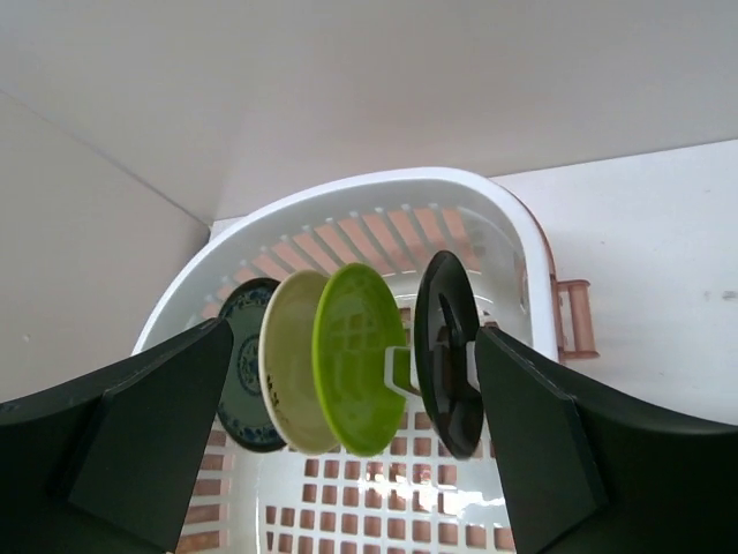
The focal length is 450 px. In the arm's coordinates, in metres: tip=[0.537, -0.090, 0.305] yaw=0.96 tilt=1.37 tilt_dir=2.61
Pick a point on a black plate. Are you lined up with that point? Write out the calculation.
Black plate: at (446, 320)
Going straight down, the gripper lands at: (471, 428)
Error right in the picture ≈ -0.001 m
Error up in the picture ≈ 0.063 m
Picture right, in the arm's axes = (cos(yaw), sin(yaw)) = (cos(0.96), sin(0.96)) = (0.574, 0.819)
Picture up, in the arm's axes = (-sin(yaw), cos(yaw)) = (-0.819, 0.574)
Move = error right × picture right + error up × picture up = -0.001 × (0.574, 0.819) + 0.063 × (-0.819, 0.574) = (-0.052, 0.035) m
Goal = tip + move = (0.537, -0.090) + (-0.052, 0.035) = (0.485, -0.055) m
Length of the move = √((-0.052)² + 0.035²) = 0.063 m
Lined up (within 0.02 m)? 0.063 ≥ 0.02, so no
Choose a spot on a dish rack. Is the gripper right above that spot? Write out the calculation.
Dish rack: at (408, 499)
Going straight down, the gripper lands at: (471, 428)
Error right in the picture ≈ -0.071 m
Error up in the picture ≈ -0.043 m
Picture right, in the arm's axes = (cos(yaw), sin(yaw)) = (cos(0.96), sin(0.96)) = (0.574, 0.819)
Picture up, in the arm's axes = (-sin(yaw), cos(yaw)) = (-0.819, 0.574)
Move = error right × picture right + error up × picture up = -0.071 × (0.574, 0.819) + (-0.043) × (-0.819, 0.574) = (-0.006, -0.083) m
Goal = tip + move = (0.537, -0.090) + (-0.006, -0.083) = (0.531, -0.173) m
Length of the move = √((-0.006)² + (-0.083)²) = 0.083 m
Lined up (within 0.02 m)? 0.083 ≥ 0.02, so no
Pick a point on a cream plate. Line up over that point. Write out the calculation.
Cream plate: at (285, 341)
Going straight down, the gripper lands at: (471, 428)
Error right in the picture ≈ -0.127 m
Error up in the picture ≈ 0.064 m
Picture right, in the arm's axes = (cos(yaw), sin(yaw)) = (cos(0.96), sin(0.96)) = (0.574, 0.819)
Picture up, in the arm's axes = (-sin(yaw), cos(yaw)) = (-0.819, 0.574)
Move = error right × picture right + error up × picture up = -0.127 × (0.574, 0.819) + 0.064 × (-0.819, 0.574) = (-0.125, -0.067) m
Goal = tip + move = (0.537, -0.090) + (-0.125, -0.067) = (0.412, -0.157) m
Length of the move = √((-0.125)² + (-0.067)²) = 0.142 m
Already lined up (within 0.02 m)? 0.142 ≥ 0.02, so no
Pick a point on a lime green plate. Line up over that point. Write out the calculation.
Lime green plate: at (358, 317)
Going straight down, the gripper lands at: (471, 428)
Error right in the picture ≈ -0.079 m
Error up in the picture ≈ 0.086 m
Picture right, in the arm's axes = (cos(yaw), sin(yaw)) = (cos(0.96), sin(0.96)) = (0.574, 0.819)
Picture up, in the arm's axes = (-sin(yaw), cos(yaw)) = (-0.819, 0.574)
Move = error right × picture right + error up × picture up = -0.079 × (0.574, 0.819) + 0.086 × (-0.819, 0.574) = (-0.116, -0.015) m
Goal = tip + move = (0.537, -0.090) + (-0.116, -0.015) = (0.421, -0.105) m
Length of the move = √((-0.116)² + (-0.015)²) = 0.117 m
Already lined up (within 0.02 m)? 0.117 ≥ 0.02, so no
